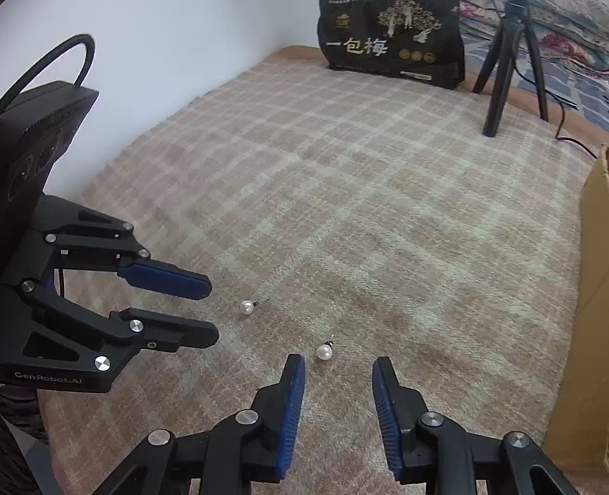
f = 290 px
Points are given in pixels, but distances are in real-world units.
How far would I have to move to get from the point at x=161, y=342 to the point at x=237, y=73 in a straight line?
approximately 58.4 centimetres
Depth to the point at x=424, y=110, please.
approximately 30.4 centimetres
Quick sanity check: the point at x=191, y=213 more than 53 centimetres out from the camera? Answer yes or no.
no
The point at x=191, y=213 is how far from the point at x=215, y=73?
approximately 40.5 centimetres
Estimate the true distance between the point at x=424, y=110 and the point at x=249, y=281.
approximately 28.3 centimetres
Which of the point at x=249, y=281 and the point at x=237, y=73 is the camera farther from?
the point at x=237, y=73
Estimate how far from the lens the point at x=311, y=34 is.
approximately 59.2 centimetres
